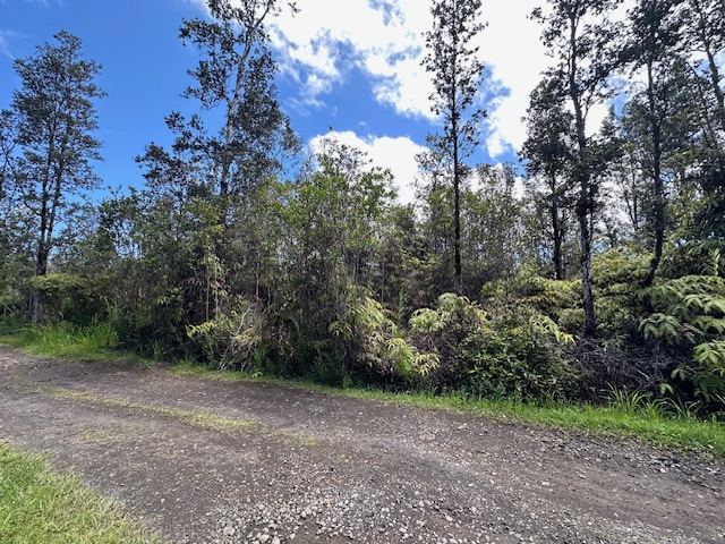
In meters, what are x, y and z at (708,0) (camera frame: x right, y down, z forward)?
(5.12, -4.01, 4.65)

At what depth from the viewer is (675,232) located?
468 centimetres

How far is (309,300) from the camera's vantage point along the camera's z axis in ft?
16.2

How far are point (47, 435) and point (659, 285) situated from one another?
24.5 feet

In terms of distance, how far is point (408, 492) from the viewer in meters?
2.19

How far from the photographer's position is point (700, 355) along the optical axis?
3.48 metres

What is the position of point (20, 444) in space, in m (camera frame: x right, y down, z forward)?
(-3.02, 1.53, 2.78)

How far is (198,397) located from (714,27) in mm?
9008

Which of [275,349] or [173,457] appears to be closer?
[173,457]

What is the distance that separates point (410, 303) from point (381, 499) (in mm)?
6669

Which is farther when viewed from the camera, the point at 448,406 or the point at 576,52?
the point at 576,52

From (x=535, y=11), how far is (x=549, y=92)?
61.0 inches

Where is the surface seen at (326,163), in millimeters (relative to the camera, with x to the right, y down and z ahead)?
(-569, -1724, 5016)

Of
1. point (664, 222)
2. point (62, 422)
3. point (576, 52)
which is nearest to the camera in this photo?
point (62, 422)

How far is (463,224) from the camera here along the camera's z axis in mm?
10398

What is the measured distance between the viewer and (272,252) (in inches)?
221

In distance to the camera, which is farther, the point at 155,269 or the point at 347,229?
the point at 155,269

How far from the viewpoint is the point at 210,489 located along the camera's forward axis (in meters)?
2.18

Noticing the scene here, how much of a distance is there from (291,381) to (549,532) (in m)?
3.65

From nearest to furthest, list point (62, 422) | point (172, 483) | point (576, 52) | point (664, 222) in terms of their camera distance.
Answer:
point (172, 483) → point (62, 422) → point (664, 222) → point (576, 52)

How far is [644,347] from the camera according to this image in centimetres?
415

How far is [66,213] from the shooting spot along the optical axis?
1083 centimetres

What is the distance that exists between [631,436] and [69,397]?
21.1 ft
